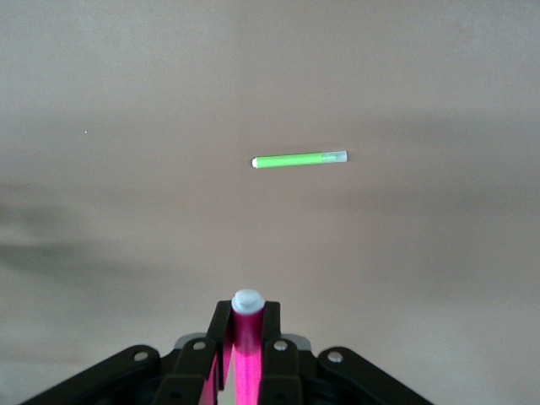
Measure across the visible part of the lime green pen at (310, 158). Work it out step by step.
Physical size ≈ 13.4 cm
Opposite edges: (252, 163), (346, 156)
Size in pixels = √((346 − 252)² + (163 − 156)²) = 94 px
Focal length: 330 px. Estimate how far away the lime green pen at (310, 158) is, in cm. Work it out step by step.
Distance from the camera = focal length × physical size ÷ size in pixels = 330 × 13.4 ÷ 94 = 47.0 cm
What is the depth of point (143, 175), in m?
0.490
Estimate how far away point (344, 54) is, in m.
0.412
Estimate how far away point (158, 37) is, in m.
0.415
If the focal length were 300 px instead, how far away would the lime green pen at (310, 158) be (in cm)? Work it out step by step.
Distance from the camera = focal length × physical size ÷ size in pixels = 300 × 13.4 ÷ 94 = 42.8 cm
